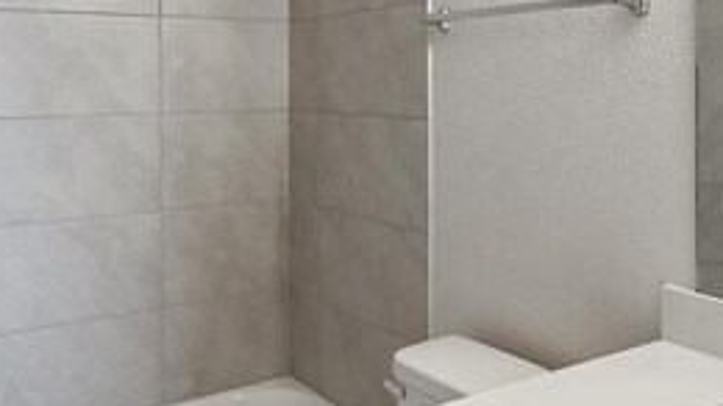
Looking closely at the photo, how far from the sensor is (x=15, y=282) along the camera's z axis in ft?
7.13

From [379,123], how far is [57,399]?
1.14 meters

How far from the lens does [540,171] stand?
1.66 m

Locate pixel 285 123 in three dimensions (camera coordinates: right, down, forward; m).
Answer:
(-0.23, -0.25, 2.55)

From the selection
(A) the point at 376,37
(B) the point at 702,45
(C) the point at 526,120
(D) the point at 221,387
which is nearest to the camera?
(B) the point at 702,45

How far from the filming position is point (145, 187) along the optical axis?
232 cm

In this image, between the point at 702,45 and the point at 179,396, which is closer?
the point at 702,45

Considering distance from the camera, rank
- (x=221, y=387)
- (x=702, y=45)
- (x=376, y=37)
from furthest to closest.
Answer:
1. (x=221, y=387)
2. (x=376, y=37)
3. (x=702, y=45)

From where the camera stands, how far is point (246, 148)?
8.15 ft

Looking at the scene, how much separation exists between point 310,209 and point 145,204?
1.55 feet

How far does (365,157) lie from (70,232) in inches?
32.0

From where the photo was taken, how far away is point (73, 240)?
2238 mm

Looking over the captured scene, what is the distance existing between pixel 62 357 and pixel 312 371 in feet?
2.32

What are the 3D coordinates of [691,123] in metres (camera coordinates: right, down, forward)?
(0.56, -0.14, 1.35)

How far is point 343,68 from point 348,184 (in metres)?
0.33

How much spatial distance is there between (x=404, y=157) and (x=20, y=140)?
99 cm

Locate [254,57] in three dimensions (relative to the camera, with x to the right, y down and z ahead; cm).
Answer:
(-32, -44, 247)

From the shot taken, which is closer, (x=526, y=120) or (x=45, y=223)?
(x=526, y=120)

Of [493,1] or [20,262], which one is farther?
[20,262]

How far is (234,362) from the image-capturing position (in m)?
2.52

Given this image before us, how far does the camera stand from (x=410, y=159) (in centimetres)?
202

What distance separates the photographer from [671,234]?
1393 mm

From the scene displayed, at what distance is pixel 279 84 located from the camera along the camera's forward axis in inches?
99.1
